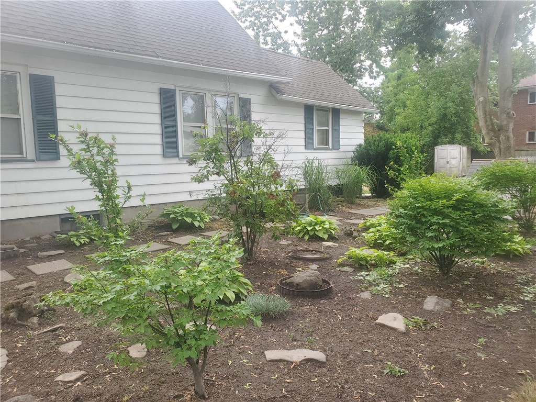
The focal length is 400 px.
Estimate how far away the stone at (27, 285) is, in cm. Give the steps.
Edges: (16, 288), (36, 283)
Physical size ≈ 21.7 cm
Apparent size = √((36 − 16)² + (288 − 283)²) = 21 px
Depth = focal length × physical size ÷ apparent size = 400 × 21.7 ÷ 21 = 413.3 cm
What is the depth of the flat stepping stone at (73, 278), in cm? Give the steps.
Edges: (64, 281), (79, 274)
Physical size ≈ 18.8 cm
Apparent size = √((79 − 64)² + (281 − 274)²) = 17 px
Depth = focal length × physical size ÷ apparent size = 400 × 18.8 ÷ 17 = 442.4 cm
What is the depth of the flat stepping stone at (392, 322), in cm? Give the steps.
Edges: (375, 320), (405, 331)
Physical size ≈ 25.3 cm
Apparent size = √((405 − 375)² + (331 − 320)²) = 32 px
Depth = focal length × physical size ÷ apparent size = 400 × 25.3 ÷ 32 = 316.2 cm
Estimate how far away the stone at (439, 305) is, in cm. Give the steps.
Edges: (423, 301), (450, 307)
Physical size ≈ 24.0 cm
Apparent size = √((450 − 423)² + (307 − 301)²) = 28 px
Depth = focal length × physical size ÷ apparent size = 400 × 24.0 ÷ 28 = 342.9 cm
